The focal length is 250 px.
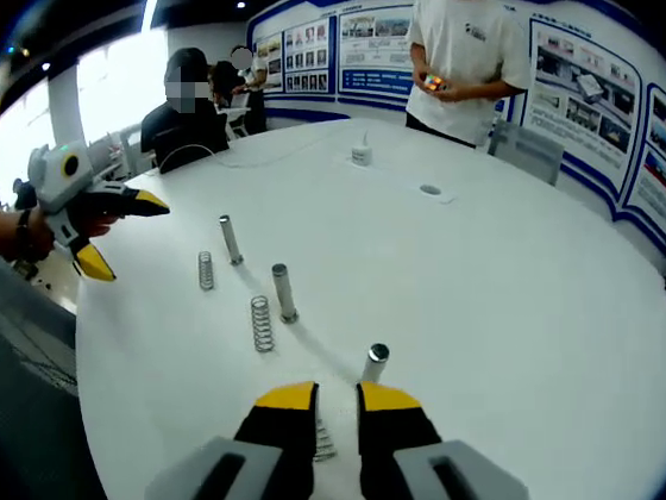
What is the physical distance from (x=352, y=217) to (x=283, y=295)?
0.19m

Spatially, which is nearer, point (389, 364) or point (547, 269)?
point (389, 364)

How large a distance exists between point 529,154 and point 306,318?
1617 millimetres

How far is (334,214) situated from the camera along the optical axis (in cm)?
35.4

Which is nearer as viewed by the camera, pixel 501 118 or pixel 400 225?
pixel 400 225

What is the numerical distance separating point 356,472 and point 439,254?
25.0 centimetres

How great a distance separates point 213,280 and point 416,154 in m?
0.61

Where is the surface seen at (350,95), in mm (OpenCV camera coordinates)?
(185, -1765, 2475)

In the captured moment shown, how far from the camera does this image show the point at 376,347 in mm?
129

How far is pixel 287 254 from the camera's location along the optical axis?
284 millimetres

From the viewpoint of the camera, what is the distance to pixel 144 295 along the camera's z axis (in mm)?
225

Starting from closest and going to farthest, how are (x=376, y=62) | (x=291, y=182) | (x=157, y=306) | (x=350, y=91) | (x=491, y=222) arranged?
(x=157, y=306) → (x=491, y=222) → (x=291, y=182) → (x=376, y=62) → (x=350, y=91)

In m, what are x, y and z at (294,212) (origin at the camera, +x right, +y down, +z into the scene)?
(-0.056, -0.055, 0.359)

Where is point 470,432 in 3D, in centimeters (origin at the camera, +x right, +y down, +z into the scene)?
(9.9, 13.1, 12.5)

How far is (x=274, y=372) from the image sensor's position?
0.562 feet

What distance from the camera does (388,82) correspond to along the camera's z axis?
2051mm

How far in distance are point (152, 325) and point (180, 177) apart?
45.2cm

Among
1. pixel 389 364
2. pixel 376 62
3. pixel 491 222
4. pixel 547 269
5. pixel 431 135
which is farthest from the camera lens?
pixel 376 62

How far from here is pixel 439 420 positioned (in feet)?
0.45

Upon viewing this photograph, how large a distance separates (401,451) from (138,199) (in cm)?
32.6

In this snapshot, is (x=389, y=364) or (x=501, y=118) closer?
(x=389, y=364)

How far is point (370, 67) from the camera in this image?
2.08 metres

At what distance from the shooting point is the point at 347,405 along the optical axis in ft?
0.50
